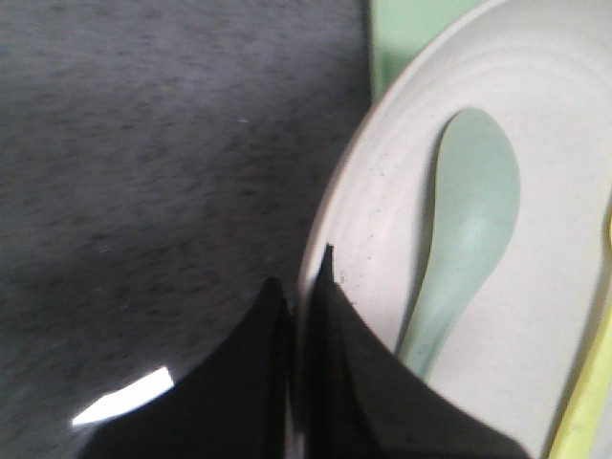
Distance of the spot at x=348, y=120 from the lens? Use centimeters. In camera coordinates, the spot at x=348, y=120 has a depth of 26.3cm.
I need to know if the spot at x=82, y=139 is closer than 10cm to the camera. No
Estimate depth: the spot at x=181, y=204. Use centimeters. In this image, the depth of the spot at x=181, y=204 is roughly 21.6cm.
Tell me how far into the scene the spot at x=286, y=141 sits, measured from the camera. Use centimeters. The spot at x=286, y=141 has a depth from the camera of 24.4cm.
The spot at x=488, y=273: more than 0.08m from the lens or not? Yes
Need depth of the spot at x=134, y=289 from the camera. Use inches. The estimated depth of the spot at x=134, y=289 from the camera is 7.9in.
